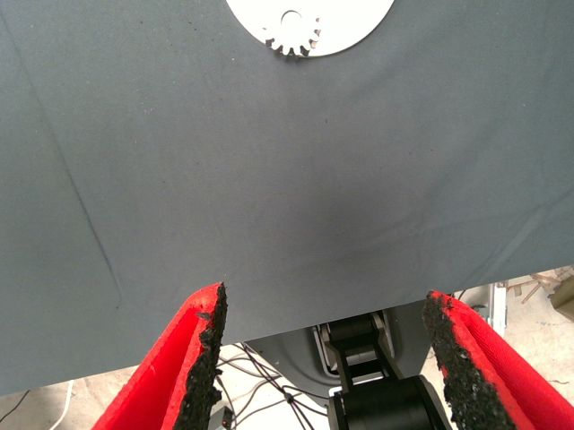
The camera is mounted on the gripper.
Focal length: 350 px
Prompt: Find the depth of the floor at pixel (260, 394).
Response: 148.8 centimetres

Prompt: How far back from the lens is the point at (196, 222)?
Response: 31.3 centimetres

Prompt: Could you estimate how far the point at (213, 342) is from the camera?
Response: 7.9 centimetres

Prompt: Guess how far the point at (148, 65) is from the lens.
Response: 27.4 centimetres

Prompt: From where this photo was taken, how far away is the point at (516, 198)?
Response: 32.0 centimetres

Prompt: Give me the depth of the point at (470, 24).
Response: 27.7 centimetres

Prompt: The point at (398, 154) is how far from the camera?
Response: 30.5 centimetres

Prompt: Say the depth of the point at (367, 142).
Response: 30.1 centimetres

